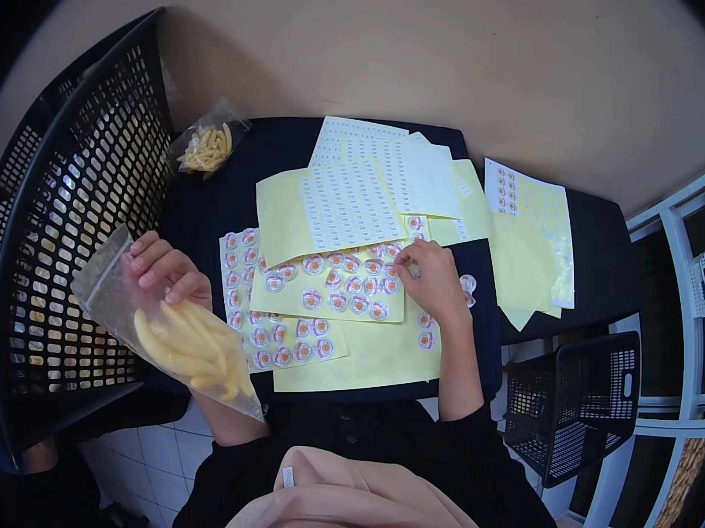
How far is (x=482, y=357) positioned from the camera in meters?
0.355

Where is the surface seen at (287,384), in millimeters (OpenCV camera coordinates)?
(-87, 156, 323)

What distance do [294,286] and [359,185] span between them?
194mm

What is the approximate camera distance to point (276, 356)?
33.8 centimetres

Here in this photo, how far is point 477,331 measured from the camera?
36.9 centimetres

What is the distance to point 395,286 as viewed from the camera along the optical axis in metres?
0.379

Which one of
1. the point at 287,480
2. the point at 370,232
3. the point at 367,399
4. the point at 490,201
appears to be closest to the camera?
the point at 287,480

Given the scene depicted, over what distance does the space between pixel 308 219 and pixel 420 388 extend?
0.948 feet

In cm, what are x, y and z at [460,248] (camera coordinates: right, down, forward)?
(17.8, -2.6, 42.3)

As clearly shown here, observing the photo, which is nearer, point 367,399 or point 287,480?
point 287,480

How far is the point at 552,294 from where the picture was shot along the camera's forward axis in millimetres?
476

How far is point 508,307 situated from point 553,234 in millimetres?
245

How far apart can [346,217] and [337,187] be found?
0.062 meters

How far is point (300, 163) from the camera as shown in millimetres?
439

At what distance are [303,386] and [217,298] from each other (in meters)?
0.181

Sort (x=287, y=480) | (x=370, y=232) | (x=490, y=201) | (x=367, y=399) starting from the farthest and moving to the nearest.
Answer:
(x=490, y=201) > (x=370, y=232) > (x=367, y=399) > (x=287, y=480)

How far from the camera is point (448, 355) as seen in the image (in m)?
0.301

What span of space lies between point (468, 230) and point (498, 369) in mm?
238

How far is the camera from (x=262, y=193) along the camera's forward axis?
41.1 cm

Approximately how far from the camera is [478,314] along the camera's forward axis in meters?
0.378

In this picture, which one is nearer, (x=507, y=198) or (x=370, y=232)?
(x=370, y=232)

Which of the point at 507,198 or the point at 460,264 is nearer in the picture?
the point at 460,264

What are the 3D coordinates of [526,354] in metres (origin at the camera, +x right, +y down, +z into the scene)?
(1.015, 0.523, 1.283)
